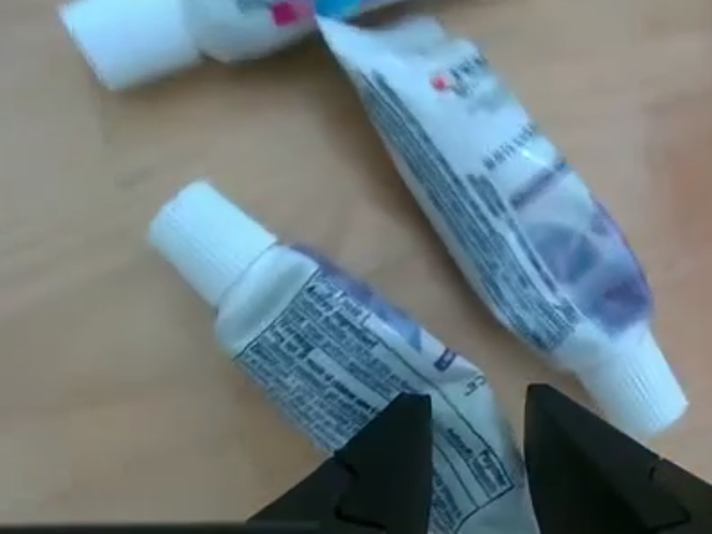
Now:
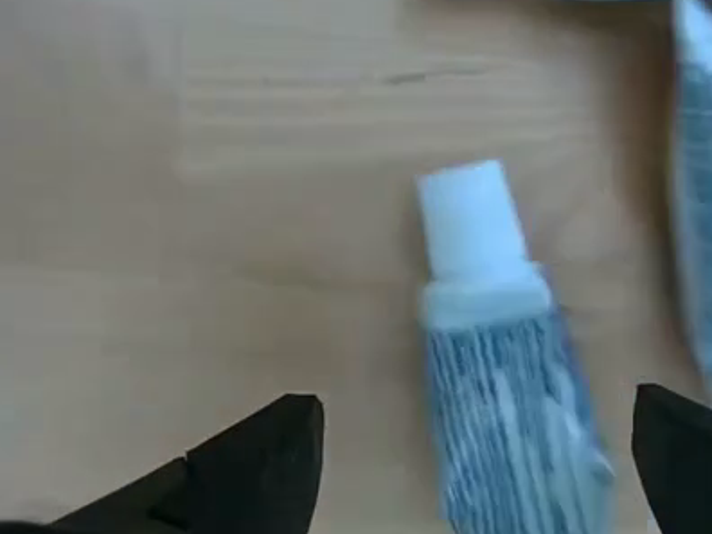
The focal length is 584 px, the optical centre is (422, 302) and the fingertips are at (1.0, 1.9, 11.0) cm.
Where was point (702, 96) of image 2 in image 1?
[375, 94]
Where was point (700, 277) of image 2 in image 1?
[463, 247]
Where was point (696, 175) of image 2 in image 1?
[412, 162]
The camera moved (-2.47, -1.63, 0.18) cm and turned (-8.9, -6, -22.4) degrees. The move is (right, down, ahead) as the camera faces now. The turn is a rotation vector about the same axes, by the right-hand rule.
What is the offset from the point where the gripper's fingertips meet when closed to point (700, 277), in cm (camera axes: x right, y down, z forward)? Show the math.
In image 1: (463, 247)
Lens distortion: small
Without the rotation = (463, 247) rotated by (8.9, 6, 22.4) degrees = (562, 187)
Parallax in x = 562 - 700 = -138 px
Pixels from centre = 562 - 422 = 140 px
Depth = (focal length · move right - pixels from centre · move ahead) / parallax = (584 · (-2.47) - 140 · 0.18) / (-138) = (-1442.48 - 25.2) / (-138) = -1467.68 / (-138) = 10.6 cm
Right of the camera = (x - centre x) · depth / focal length = (700 - 422) · 10.6 / 584 = 5.0 cm
Down from the camera = (y - centre y) · depth / focal length = (277 - 302) · 10.6 / 584 = -0.5 cm
Offset = (right, down, depth) - fingertips = (5.0, -0.5, 10.6) - (1.0, 1.9, 11.0) = (4.0, -2.4, -0.4) cm
Would the fingertips close on that exact spot? no
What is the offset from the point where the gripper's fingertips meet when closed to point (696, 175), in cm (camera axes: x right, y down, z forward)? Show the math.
In image 1: (412, 162)
Lens distortion: small
Without the rotation = (412, 162) rotated by (8.9, 6, 22.4) degrees = (549, 82)
Parallax in x = 549 - 696 = -147 px
Pixels from centre = 549 - 422 = 127 px
Depth = (focal length · move right - pixels from centre · move ahead) / parallax = (584 · (-2.47) - 127 · 0.18) / (-147) = (-1442.48 - 22.86) / (-147) = -1465.34 / (-147) = 10.0 cm
Right of the camera = (x - centre x) · depth / focal length = (696 - 422) · 10.0 / 584 = 4.7 cm
Down from the camera = (y - centre y) · depth / focal length = (175 - 302) · 10.0 / 584 = -2.2 cm
Offset = (right, down, depth) - fingertips = (4.7, -2.2, 10.0) - (1.0, 1.9, 11.0) = (3.7, -4.1, -1.0) cm
Would the fingertips close on that exact spot? no
